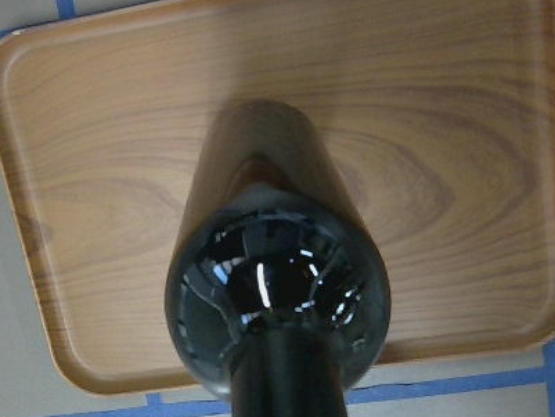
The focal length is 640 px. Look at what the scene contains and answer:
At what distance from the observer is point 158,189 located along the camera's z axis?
1.215ft

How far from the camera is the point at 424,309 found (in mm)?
375

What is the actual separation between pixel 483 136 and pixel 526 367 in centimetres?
14.0

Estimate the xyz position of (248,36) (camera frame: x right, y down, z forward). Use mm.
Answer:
(-16, -92, 349)

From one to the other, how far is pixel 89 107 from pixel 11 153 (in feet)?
0.18

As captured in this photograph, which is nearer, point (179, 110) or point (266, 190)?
point (266, 190)

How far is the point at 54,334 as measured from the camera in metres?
0.39

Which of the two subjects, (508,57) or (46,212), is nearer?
(508,57)

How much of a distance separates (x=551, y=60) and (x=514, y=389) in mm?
190

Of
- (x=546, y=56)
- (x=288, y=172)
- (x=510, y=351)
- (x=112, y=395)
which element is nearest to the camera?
(x=288, y=172)

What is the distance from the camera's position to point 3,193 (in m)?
0.38

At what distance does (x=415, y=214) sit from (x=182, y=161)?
0.14 meters

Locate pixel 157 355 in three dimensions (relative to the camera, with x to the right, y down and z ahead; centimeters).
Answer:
(-7.5, 9.2, 39.4)

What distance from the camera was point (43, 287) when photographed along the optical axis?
15.17 inches

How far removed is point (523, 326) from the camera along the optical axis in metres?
0.37

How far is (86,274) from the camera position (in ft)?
1.26

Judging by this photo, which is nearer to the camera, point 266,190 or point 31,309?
point 266,190

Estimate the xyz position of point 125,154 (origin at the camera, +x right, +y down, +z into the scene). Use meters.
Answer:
(-0.088, -0.031, 0.367)

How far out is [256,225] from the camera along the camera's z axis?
18.3 cm

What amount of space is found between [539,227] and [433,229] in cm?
5.6

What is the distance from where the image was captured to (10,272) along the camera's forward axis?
1.278ft

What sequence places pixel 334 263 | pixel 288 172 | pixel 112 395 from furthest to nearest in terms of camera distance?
1. pixel 112 395
2. pixel 288 172
3. pixel 334 263

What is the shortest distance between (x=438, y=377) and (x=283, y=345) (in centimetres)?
25.4
